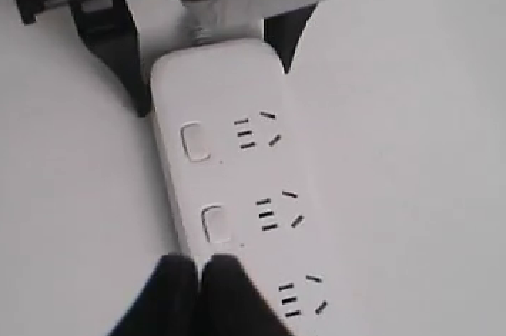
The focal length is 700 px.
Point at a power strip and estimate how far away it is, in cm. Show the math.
Location: (243, 197)
Endpoints: (178, 234), (316, 198)
Apparent size = √((316 - 178)² + (234 - 198)²) = 143 px
True size ≈ 7.0 cm
Depth = focal length · true size / apparent size = 700 · 7.0 / 143 = 34.3 cm
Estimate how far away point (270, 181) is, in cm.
34.1
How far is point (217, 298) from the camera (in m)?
0.099
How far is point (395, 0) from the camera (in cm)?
41.0
